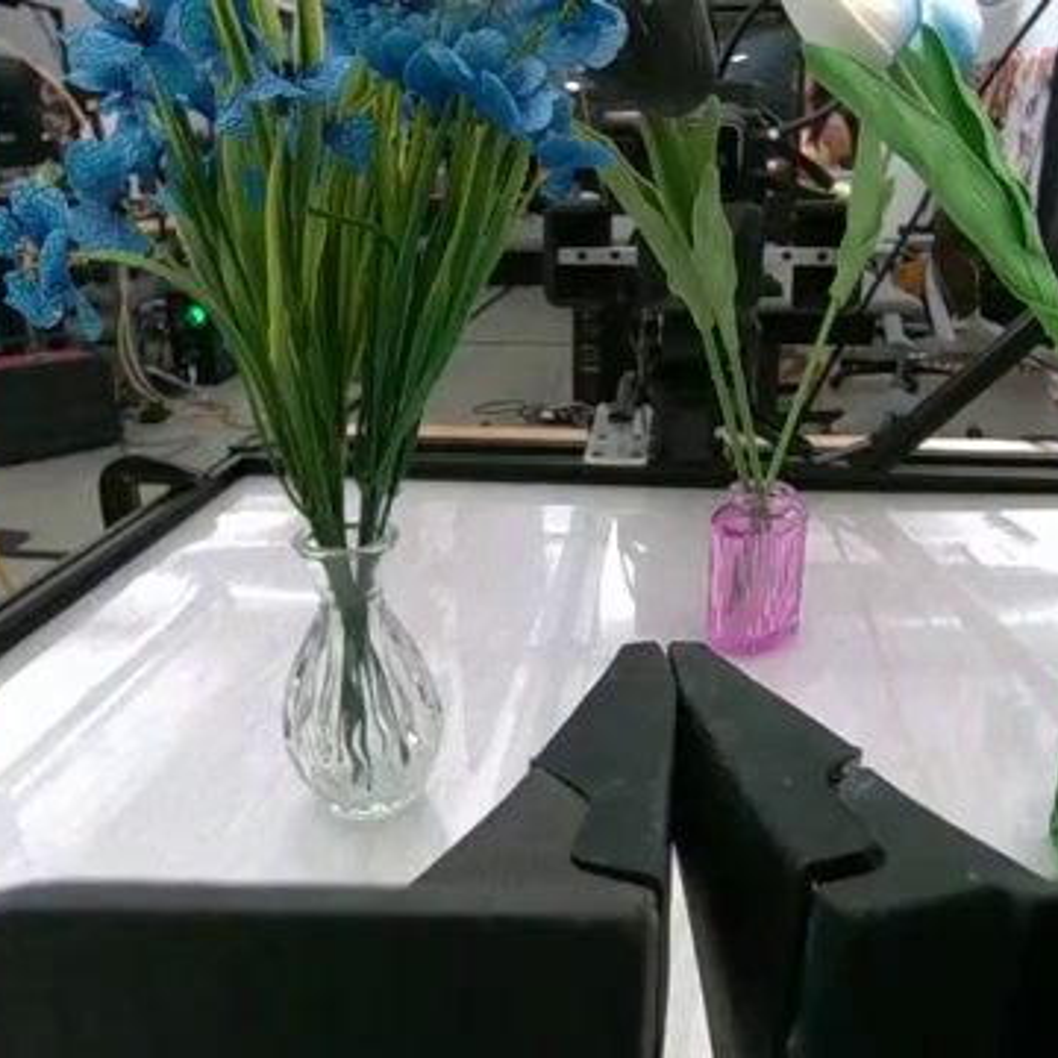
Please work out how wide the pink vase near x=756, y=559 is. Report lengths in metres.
0.049 m
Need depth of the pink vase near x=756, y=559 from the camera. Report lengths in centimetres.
48.8 cm, roughly.
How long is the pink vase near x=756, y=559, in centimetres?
It's about 8.0 cm long.
